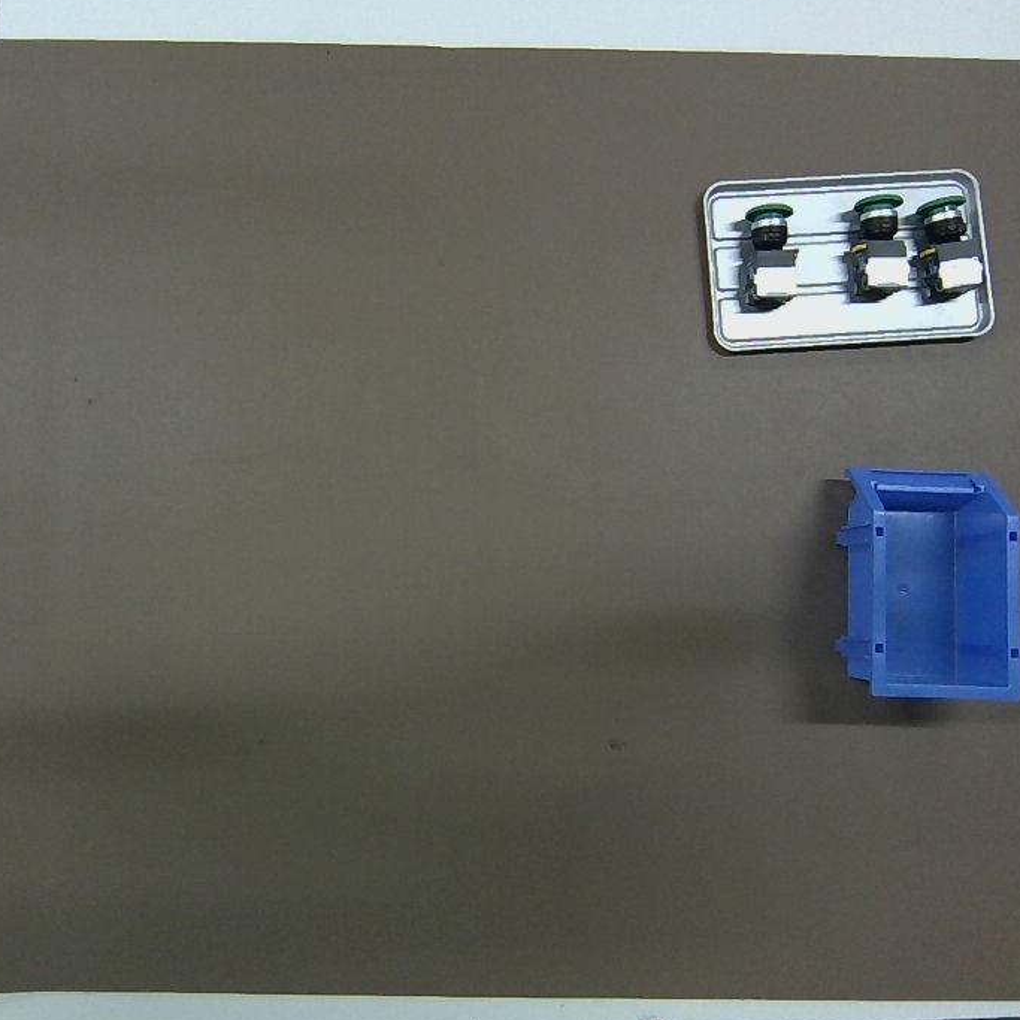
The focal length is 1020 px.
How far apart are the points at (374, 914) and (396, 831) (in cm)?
6.7
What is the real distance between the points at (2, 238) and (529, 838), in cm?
67.1
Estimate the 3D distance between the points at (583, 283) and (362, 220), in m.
0.20
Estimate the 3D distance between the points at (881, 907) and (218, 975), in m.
0.54
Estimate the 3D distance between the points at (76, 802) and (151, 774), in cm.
6.3
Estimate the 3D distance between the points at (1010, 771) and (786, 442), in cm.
32.5
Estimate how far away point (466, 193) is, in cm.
88.0
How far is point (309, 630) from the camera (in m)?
0.84
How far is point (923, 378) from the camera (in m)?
0.86
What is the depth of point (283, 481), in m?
0.85
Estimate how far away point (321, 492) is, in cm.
85.3
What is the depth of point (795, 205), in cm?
87.3
